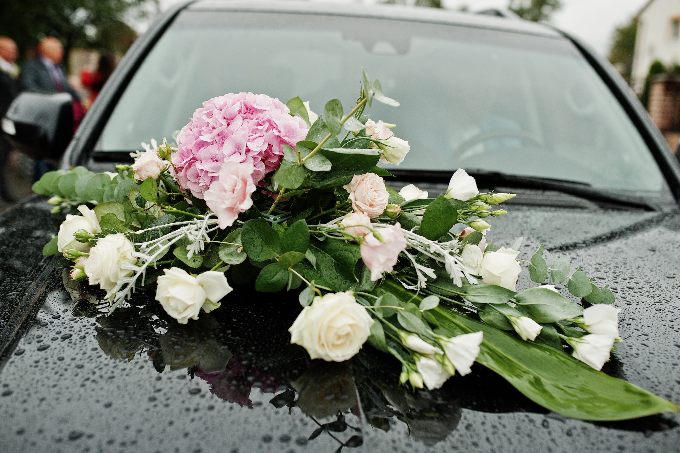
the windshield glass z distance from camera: 154 centimetres
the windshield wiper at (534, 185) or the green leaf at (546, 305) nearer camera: the green leaf
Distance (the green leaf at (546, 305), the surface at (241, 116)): 47 centimetres
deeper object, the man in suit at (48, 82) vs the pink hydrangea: the man in suit
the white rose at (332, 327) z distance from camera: 77 centimetres
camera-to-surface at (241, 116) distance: 92 centimetres
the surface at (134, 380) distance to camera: 78 centimetres
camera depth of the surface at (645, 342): 88 centimetres
